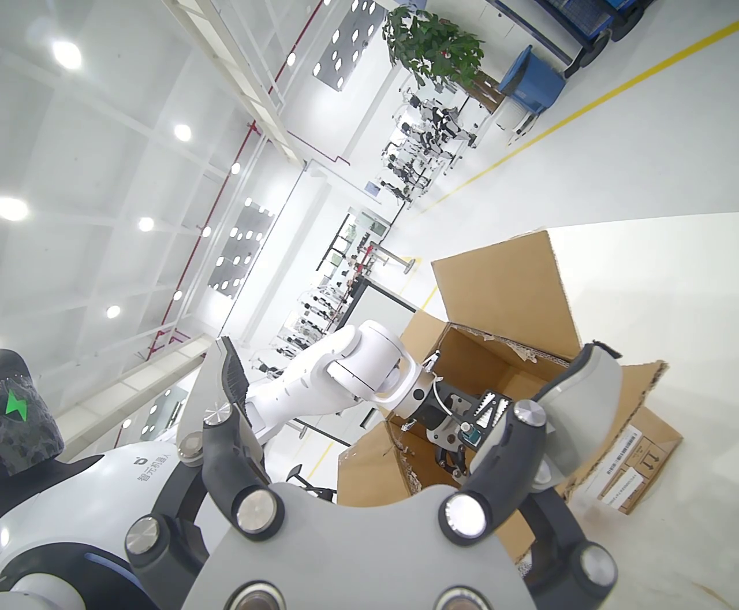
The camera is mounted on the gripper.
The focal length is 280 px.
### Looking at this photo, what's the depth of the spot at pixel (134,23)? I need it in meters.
It's 2.064 m away.

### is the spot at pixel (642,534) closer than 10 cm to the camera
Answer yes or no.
no

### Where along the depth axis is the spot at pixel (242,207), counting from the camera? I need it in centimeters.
It's about 473.8 cm away.

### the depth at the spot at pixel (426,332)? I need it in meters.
About 0.561 m from the camera.

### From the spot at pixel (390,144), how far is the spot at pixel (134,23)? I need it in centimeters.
Best guess: 342.5 cm.

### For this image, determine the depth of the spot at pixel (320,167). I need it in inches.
188.6 in or so.

